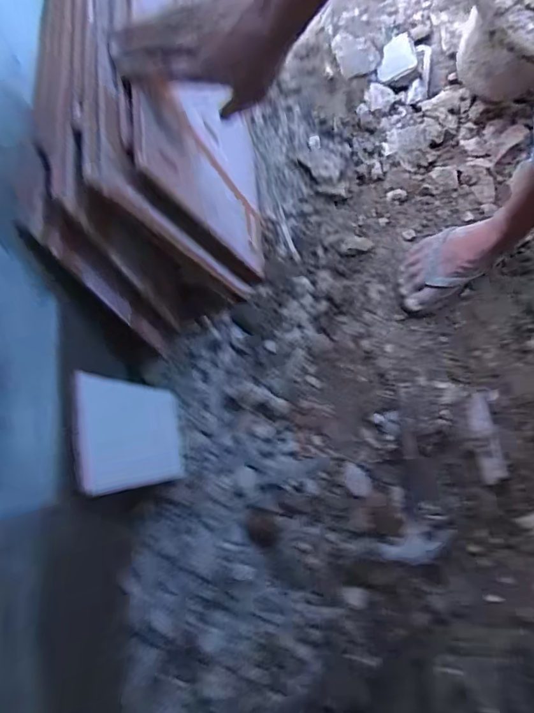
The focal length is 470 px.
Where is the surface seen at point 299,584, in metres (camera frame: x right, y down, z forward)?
(0.052, 0.367, 0.751)

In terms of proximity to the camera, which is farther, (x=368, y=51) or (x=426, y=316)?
(x=368, y=51)

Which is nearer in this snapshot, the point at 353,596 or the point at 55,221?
the point at 55,221

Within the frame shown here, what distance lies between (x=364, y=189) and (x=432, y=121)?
0.701ft

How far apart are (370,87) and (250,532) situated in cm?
88.2

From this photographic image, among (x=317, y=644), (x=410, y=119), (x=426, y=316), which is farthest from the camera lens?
(x=410, y=119)

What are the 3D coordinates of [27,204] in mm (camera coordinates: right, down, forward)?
(-218, -138, 425)

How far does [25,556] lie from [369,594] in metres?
0.517

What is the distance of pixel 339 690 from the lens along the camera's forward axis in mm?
705

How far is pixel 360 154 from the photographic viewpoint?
2.994ft

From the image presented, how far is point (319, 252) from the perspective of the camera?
84.8 centimetres

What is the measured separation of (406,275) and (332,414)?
0.272m

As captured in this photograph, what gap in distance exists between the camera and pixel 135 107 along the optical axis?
489mm

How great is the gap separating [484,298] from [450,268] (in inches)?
4.24

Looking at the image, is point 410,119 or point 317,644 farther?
point 410,119

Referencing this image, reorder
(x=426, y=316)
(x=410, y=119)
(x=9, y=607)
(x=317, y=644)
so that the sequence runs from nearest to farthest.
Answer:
(x=9, y=607), (x=317, y=644), (x=426, y=316), (x=410, y=119)

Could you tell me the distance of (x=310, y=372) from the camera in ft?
2.646

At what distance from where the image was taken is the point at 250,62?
0.446 meters

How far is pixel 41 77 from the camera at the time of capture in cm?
44.9

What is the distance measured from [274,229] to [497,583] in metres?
0.721

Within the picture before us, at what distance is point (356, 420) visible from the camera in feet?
2.609

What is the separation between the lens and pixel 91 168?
0.468 metres

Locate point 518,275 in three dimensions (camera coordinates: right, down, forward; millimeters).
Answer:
(454, -145, 841)
